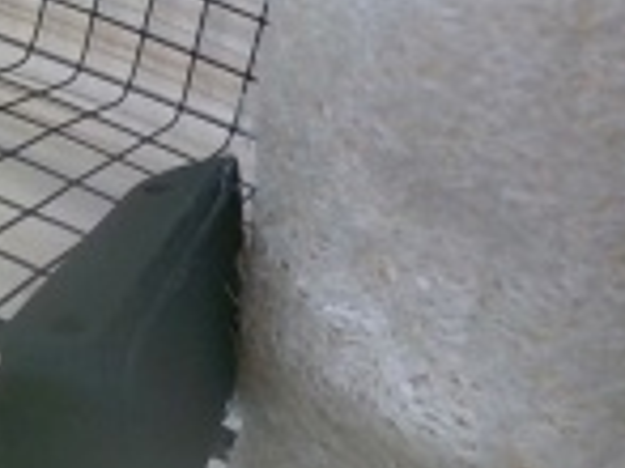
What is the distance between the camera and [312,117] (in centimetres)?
7.7

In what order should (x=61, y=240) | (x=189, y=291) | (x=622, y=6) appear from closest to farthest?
1. (x=622, y=6)
2. (x=189, y=291)
3. (x=61, y=240)

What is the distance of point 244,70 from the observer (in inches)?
8.06

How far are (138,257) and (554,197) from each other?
0.036 meters

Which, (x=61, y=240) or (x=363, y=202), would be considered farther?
(x=61, y=240)

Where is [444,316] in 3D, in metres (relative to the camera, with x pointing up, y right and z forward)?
(-0.007, 0.011, 0.075)

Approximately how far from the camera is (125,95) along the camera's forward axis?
0.719 ft

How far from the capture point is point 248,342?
0.091 metres

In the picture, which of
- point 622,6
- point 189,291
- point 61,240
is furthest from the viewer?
point 61,240

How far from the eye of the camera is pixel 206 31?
0.206m

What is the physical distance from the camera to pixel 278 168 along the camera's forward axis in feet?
0.268

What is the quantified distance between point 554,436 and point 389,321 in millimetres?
16

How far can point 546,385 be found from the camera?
0.240 feet

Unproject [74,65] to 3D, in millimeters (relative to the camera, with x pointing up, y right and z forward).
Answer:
(39, -53, 220)

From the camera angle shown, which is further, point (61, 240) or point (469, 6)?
point (61, 240)

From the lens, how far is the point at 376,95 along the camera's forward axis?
7.2 centimetres

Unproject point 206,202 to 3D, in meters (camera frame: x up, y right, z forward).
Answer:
(0.003, -0.010, 0.094)

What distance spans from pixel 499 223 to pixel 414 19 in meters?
0.017

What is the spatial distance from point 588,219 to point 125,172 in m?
0.170

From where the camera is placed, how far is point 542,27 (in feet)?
0.214

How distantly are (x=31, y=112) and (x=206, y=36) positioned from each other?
5.2 centimetres

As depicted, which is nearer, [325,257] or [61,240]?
[325,257]
